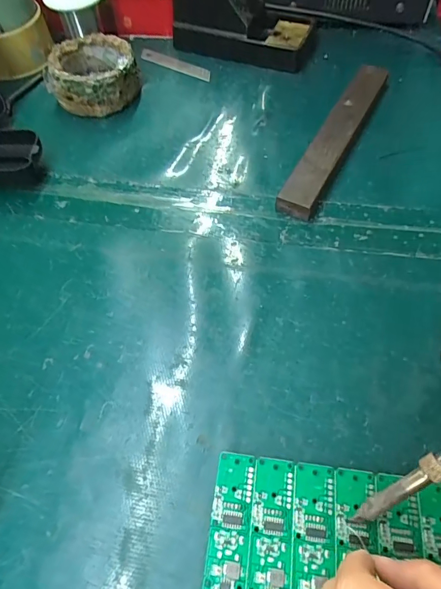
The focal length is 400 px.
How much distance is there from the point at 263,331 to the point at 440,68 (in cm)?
36.1

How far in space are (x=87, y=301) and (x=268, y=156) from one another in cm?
20.7

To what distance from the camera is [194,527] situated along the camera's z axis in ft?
0.726

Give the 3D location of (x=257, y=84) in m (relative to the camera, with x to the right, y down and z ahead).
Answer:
(0.040, -0.225, 0.431)

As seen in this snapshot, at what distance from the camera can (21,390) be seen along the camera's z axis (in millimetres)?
267

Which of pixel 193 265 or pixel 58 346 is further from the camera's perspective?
pixel 193 265

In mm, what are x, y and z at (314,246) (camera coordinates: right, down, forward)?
(74, -38, 318)

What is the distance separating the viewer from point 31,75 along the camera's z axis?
0.445m

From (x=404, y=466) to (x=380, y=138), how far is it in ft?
0.959

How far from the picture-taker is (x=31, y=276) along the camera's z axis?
31.3 cm

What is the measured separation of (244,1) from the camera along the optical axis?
41.5 centimetres

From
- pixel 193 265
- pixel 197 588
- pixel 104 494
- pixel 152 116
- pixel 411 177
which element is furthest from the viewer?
pixel 152 116

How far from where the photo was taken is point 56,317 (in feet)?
0.965

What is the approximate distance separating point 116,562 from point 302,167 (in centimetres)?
30.9

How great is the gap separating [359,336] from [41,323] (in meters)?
0.226

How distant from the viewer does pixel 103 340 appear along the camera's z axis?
11.15 inches

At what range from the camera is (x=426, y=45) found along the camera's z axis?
0.439 m

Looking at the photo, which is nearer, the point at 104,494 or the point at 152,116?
the point at 104,494

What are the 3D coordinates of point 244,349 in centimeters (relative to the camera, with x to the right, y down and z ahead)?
(1.6, 3.7, 27.6)

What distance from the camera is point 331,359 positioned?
0.269m

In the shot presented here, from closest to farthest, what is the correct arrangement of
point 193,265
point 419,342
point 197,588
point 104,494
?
point 197,588
point 104,494
point 419,342
point 193,265

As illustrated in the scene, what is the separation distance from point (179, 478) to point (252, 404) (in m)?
0.061

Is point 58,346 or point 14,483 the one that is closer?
point 14,483
